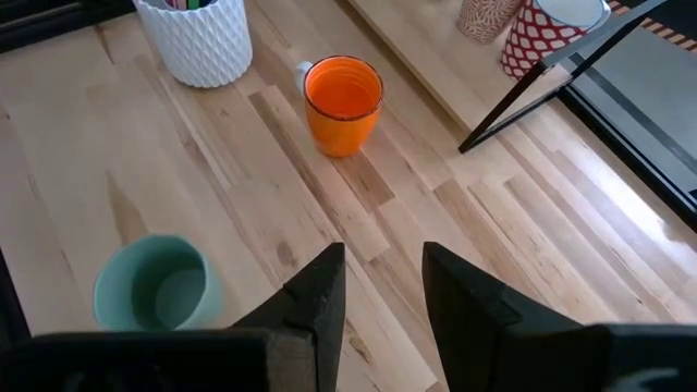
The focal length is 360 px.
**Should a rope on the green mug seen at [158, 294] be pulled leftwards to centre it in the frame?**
no

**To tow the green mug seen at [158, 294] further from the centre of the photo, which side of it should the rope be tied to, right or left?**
left

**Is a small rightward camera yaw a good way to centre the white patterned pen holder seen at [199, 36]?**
no

